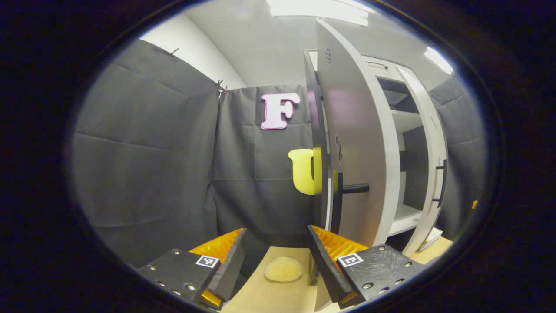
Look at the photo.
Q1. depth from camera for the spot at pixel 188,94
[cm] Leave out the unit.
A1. 69.1

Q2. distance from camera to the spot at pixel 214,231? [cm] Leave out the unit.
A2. 77.6

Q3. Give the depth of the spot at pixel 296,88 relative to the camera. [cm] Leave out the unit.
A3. 104.8

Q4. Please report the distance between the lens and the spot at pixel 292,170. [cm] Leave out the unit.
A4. 86.9

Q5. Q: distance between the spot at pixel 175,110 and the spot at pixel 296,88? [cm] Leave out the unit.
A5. 95.2

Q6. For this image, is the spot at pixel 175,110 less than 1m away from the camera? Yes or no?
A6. Yes.

